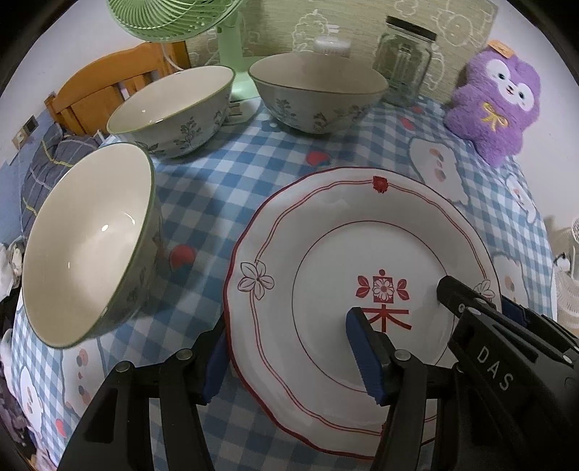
Q1. How much more distant than the spot at pixel (139, 271) is the spot at pixel (206, 115)?
A1. 58 mm

Q2. Judging from the image, how far is the spot at pixel (139, 271) from the spot at pixel (467, 208)?
A2. 270 mm

Q3. Please verify whether the lens is less than 400 mm from the spot at pixel (467, 208). Reply YES or NO.
A3. YES

Q4. Out of the spot at pixel (317, 120) and the spot at pixel (324, 311), which is closer in?
A4. the spot at pixel (324, 311)

